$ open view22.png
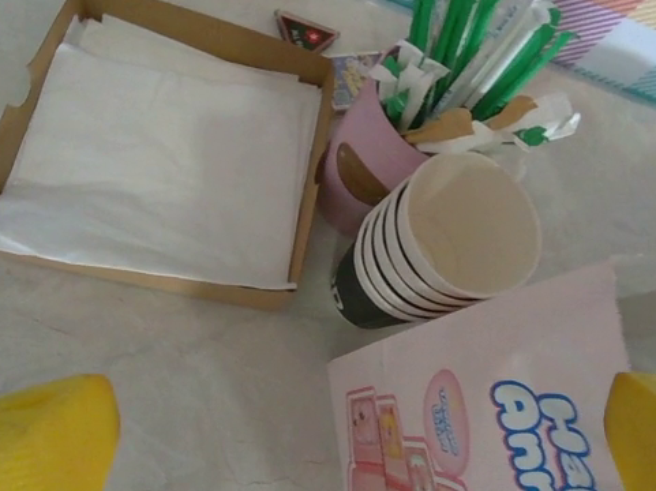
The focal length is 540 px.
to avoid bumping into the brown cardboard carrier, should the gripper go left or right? Right
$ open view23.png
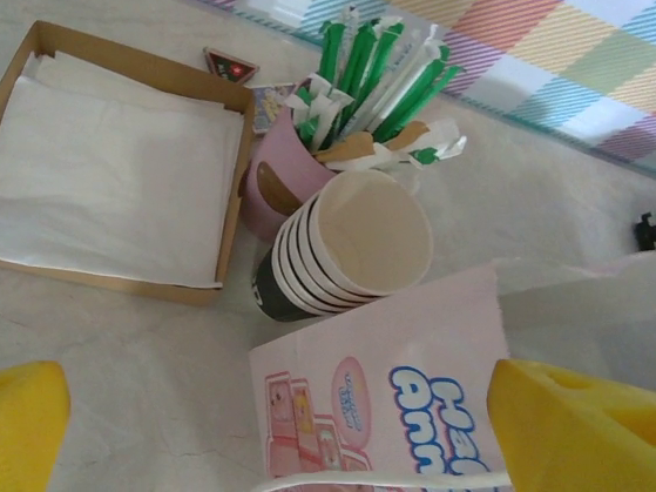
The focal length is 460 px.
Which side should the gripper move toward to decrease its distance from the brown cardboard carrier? Left
